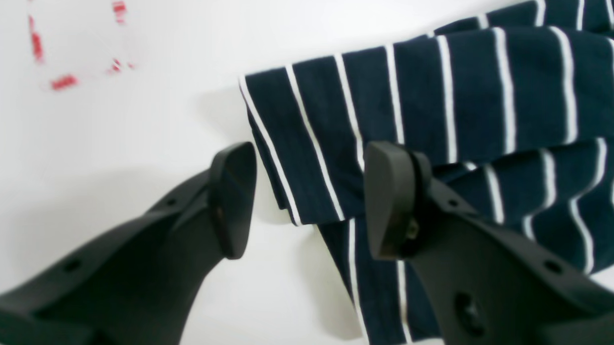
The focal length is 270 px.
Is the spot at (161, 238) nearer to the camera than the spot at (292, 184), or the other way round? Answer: the spot at (161, 238)
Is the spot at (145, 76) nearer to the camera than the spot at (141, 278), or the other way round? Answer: the spot at (141, 278)
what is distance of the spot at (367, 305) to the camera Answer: 15.9cm
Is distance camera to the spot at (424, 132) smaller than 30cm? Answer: yes
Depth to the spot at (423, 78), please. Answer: 14.5cm
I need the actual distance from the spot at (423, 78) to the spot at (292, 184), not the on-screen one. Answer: 9.3cm
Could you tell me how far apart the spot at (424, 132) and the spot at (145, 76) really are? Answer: 18.9cm
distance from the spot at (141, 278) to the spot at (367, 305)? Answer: 13.2cm
